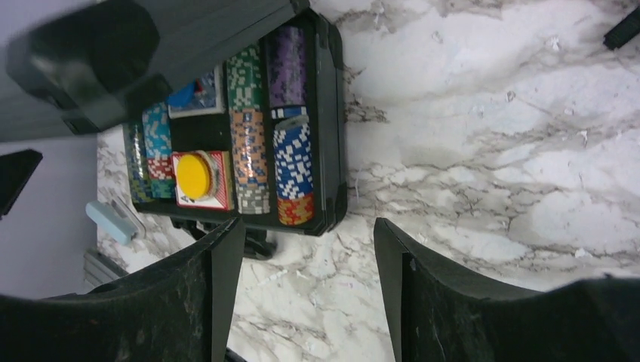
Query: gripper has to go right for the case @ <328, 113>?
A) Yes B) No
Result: A)
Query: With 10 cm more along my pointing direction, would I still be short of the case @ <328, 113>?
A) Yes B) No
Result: A)
